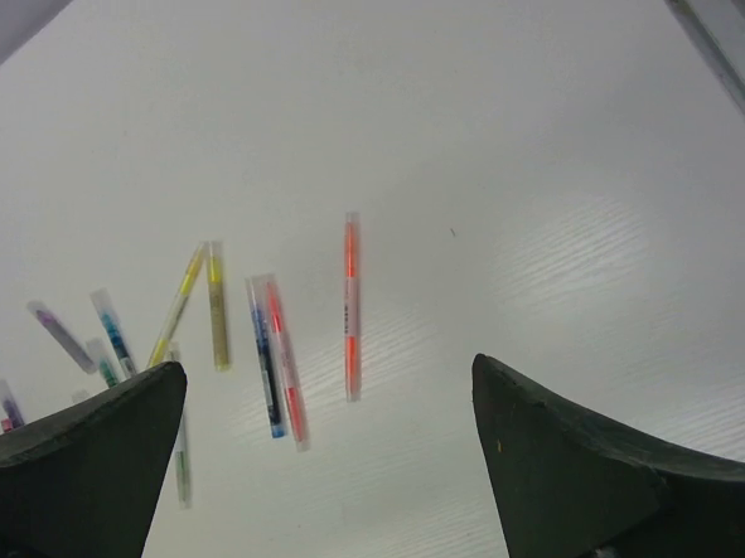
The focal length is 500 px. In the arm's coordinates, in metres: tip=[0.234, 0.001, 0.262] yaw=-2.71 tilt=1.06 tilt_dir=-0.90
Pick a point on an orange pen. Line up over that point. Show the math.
Orange pen: at (351, 229)
Spot straight below the gripper: (467, 371)
Gap right in the picture ≈ -0.088 m
Gap up in the picture ≈ 0.118 m
Picture right, in the arm's axes = (cos(yaw), sin(yaw)) = (cos(-2.71), sin(-2.71)) = (-0.908, -0.418)
Picture up, in the arm's axes = (-sin(yaw), cos(yaw)) = (0.418, -0.908)
Move = gap right × picture right + gap up × picture up = -0.088 × (-0.908, -0.418) + 0.118 × (0.418, -0.908) = (0.129, -0.070) m
Goal = tip + move = (0.234, 0.001) + (0.129, -0.070) = (0.363, -0.069) m
Distance to move = √(0.129² + (-0.070)²) = 0.147 m
Already lined up (within 0.02 m)? 0.147 ≥ 0.02, so no
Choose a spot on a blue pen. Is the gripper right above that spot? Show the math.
Blue pen: at (256, 301)
Spot straight below the gripper: (467, 371)
Gap right in the picture ≈ -0.178 m
Gap up in the picture ≈ 0.065 m
Picture right, in the arm's axes = (cos(yaw), sin(yaw)) = (cos(-2.71), sin(-2.71)) = (-0.908, -0.418)
Picture up, in the arm's axes = (-sin(yaw), cos(yaw)) = (0.418, -0.908)
Move = gap right × picture right + gap up × picture up = -0.178 × (-0.908, -0.418) + 0.065 × (0.418, -0.908) = (0.189, 0.015) m
Goal = tip + move = (0.234, 0.001) + (0.189, 0.015) = (0.423, 0.016) m
Distance to move = √(0.189² + 0.015²) = 0.190 m
Lined up (within 0.02 m)? 0.190 ≥ 0.02, so no
